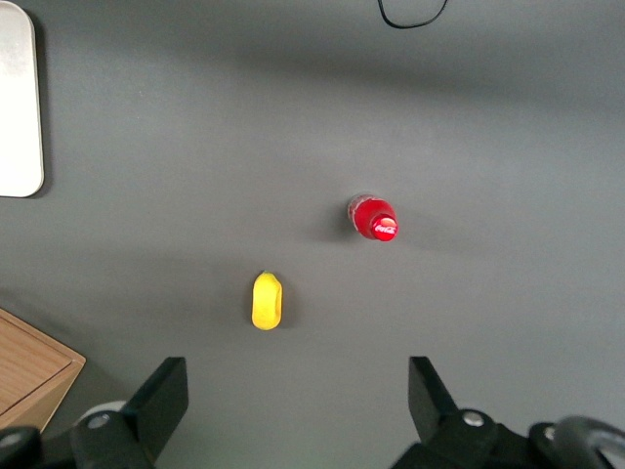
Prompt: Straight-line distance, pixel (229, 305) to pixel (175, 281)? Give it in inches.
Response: 4 in.

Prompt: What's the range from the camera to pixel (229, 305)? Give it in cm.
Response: 62 cm.

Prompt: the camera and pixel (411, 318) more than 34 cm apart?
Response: Yes.

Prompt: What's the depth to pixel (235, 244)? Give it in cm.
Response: 60 cm.

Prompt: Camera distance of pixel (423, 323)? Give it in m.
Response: 0.64 m.

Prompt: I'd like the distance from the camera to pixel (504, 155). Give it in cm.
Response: 59 cm.

